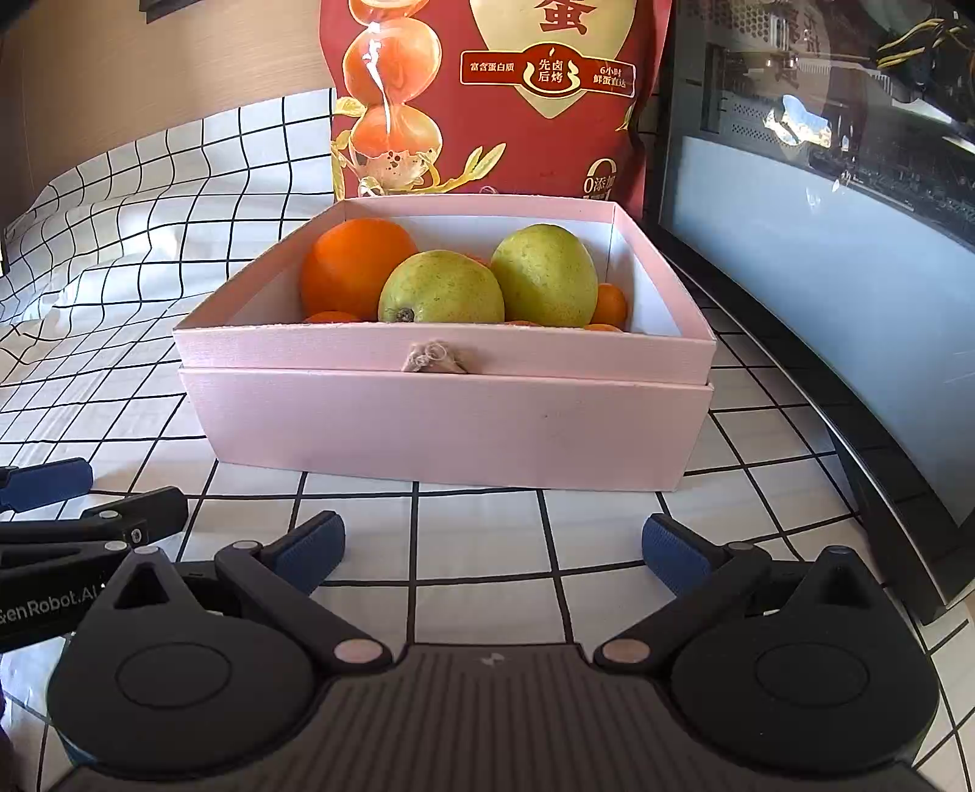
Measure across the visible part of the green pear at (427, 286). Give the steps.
Real size: about 5.2 cm
Edge pixels: (385, 286), (499, 287)
Apparent size = sqrt((499 - 385)^2 + (287 - 286)^2) = 114 px
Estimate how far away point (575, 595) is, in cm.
13.9
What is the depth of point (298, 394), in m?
0.15
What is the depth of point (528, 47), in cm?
23.2
